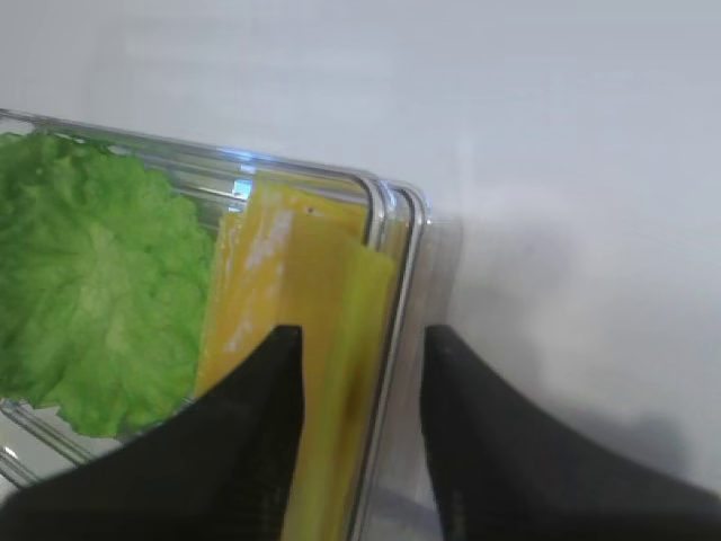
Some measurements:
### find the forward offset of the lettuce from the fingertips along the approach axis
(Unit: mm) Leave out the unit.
122

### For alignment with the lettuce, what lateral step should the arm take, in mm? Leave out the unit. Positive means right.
-109

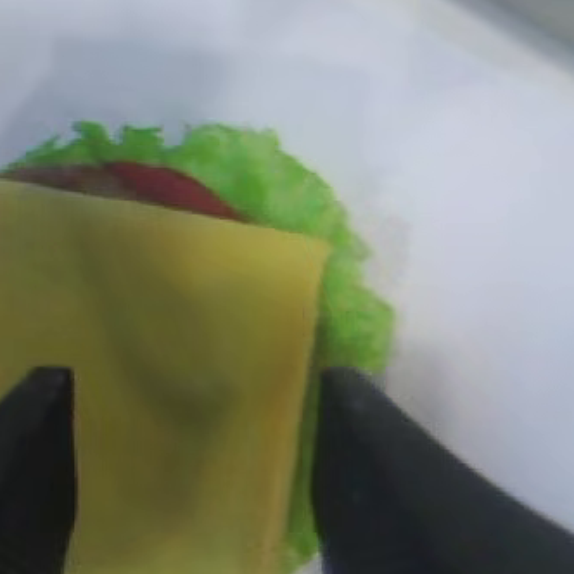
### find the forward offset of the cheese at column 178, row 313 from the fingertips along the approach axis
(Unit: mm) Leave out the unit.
53

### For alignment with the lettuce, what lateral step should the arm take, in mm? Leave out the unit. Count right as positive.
+10

